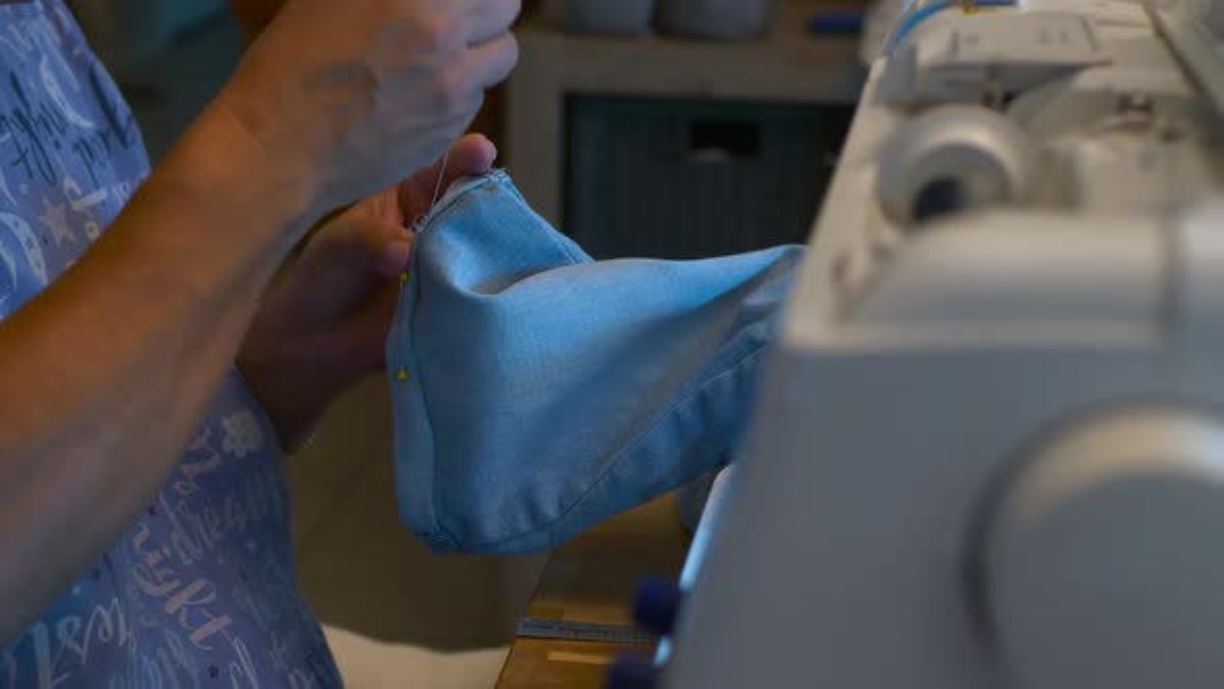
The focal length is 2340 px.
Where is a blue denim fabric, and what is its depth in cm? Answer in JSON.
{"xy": [563, 372], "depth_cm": 113.4}
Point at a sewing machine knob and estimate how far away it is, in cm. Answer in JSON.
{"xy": [955, 164], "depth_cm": 83.0}
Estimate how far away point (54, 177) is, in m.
1.20
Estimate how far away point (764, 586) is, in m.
0.79
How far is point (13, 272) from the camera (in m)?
1.13
